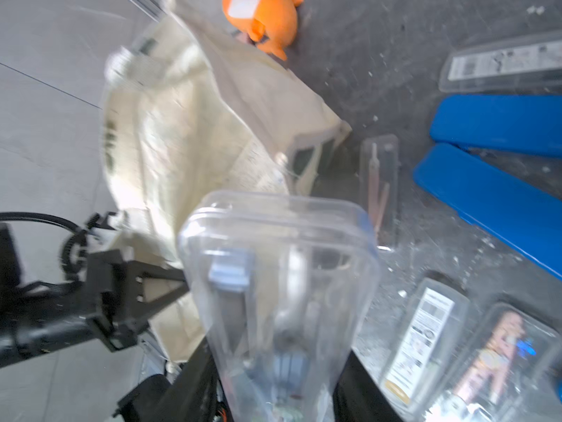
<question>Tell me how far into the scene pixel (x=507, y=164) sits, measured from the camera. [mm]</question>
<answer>244 millimeters</answer>
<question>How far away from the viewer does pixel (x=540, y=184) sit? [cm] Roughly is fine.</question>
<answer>23 centimeters</answer>
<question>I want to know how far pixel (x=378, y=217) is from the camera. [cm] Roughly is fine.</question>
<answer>31 centimeters</answer>
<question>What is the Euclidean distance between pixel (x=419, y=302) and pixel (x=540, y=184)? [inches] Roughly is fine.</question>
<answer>6 inches</answer>
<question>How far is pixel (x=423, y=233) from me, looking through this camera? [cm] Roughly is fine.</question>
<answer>28 centimeters</answer>
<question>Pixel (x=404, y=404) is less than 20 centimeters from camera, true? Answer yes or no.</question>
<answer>no</answer>
